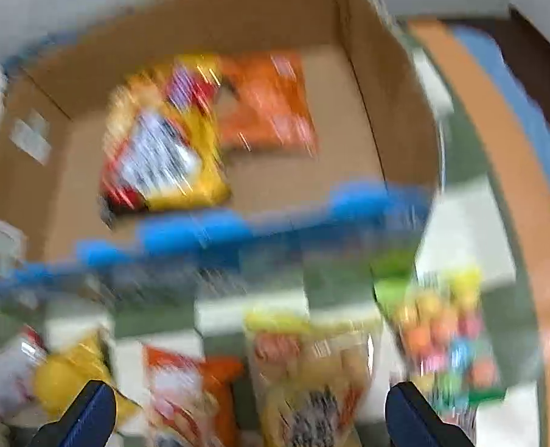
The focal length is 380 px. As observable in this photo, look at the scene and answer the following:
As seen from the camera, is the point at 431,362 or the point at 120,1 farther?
the point at 120,1

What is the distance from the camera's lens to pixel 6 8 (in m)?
1.152

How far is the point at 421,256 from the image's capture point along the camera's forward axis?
25.4 cm

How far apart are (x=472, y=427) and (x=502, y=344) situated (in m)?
0.059

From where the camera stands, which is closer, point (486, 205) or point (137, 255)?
point (137, 255)

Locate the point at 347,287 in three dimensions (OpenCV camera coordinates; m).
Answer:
(0.051, 0.043, 0.257)

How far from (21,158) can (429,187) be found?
0.376 metres

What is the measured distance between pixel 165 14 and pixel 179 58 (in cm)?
5.5

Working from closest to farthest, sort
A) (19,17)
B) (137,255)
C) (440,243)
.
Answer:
(137,255), (440,243), (19,17)

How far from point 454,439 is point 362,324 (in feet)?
0.562

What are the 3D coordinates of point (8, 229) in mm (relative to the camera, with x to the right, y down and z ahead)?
(-255, -4, 297)

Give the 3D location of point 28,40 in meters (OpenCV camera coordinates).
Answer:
(-1.109, -0.915, 1.332)

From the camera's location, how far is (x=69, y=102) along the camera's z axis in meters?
0.378

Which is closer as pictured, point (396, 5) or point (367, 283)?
point (367, 283)

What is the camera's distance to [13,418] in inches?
10.89

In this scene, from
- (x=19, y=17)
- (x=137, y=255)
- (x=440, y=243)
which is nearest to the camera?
(x=137, y=255)

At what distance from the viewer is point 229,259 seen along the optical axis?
0.643 feet

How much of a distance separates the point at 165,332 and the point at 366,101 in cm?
25.5

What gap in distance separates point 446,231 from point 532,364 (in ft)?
0.378

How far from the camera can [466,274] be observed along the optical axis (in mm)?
239

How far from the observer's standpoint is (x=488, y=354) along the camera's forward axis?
0.696 ft

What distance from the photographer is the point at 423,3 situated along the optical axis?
153.9 cm

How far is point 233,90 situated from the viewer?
35.4cm
